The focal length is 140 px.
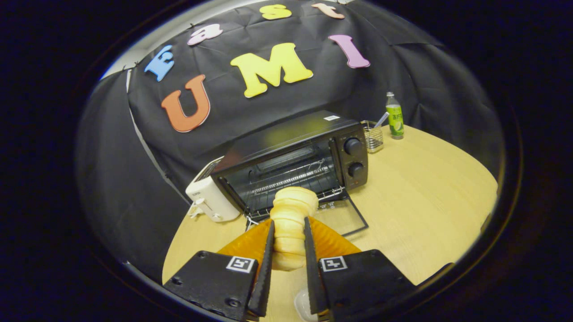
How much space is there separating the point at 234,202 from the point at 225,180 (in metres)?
0.069

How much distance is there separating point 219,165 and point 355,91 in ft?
2.434

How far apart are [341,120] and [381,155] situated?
0.250 meters

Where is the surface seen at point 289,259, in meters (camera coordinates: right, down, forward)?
(-0.001, 0.093, 0.093)

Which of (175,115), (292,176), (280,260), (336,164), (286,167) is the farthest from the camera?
(175,115)

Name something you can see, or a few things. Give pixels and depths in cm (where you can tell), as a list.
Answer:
- green bottle (395, 117): 40.8 cm
- small wire basket (372, 136)
- wire rack (291, 181)
- black toaster oven (300, 161): 47.9 cm
- white toaster (208, 197): 33.7 cm
- wooden table (425, 201)

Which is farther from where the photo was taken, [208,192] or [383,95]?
[383,95]

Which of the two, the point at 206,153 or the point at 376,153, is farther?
the point at 206,153

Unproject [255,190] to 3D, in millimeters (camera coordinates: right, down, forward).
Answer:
(-105, 95, 413)

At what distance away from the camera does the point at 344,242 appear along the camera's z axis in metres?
0.084

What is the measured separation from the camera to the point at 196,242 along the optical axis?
31.6 centimetres

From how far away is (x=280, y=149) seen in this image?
0.275 m

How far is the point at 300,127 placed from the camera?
0.361 metres

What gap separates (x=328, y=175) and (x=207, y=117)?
63.1 centimetres

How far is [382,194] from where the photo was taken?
29.9cm

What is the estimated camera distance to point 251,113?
62.4 cm

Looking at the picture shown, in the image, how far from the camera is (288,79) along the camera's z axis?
580 millimetres

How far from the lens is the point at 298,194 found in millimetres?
162
